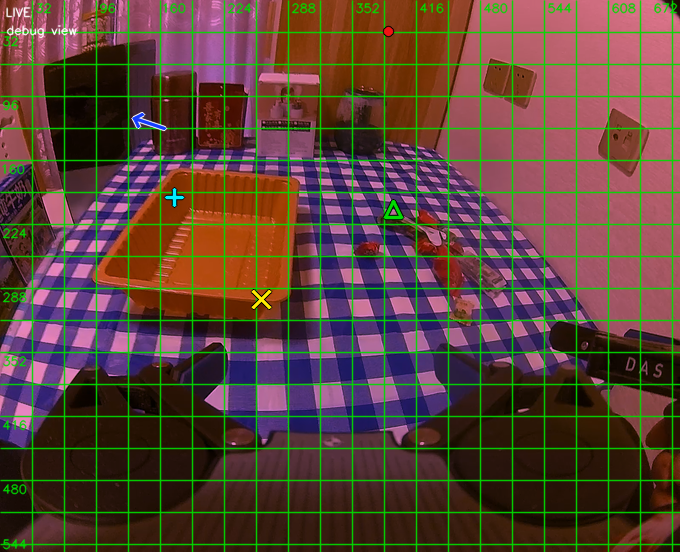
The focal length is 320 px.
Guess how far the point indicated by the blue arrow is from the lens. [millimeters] That's 749 millimeters.
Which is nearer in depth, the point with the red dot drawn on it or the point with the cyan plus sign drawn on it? The point with the cyan plus sign drawn on it is nearer the lens.
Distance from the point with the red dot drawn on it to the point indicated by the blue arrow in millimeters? Looks like 768 millimeters.
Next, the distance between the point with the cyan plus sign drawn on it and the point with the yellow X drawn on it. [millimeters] Roughly 278 millimeters in a straight line.
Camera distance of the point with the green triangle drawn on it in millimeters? The point with the green triangle drawn on it sits about 578 millimeters away.
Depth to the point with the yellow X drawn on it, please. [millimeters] I'd estimate 287 millimeters.
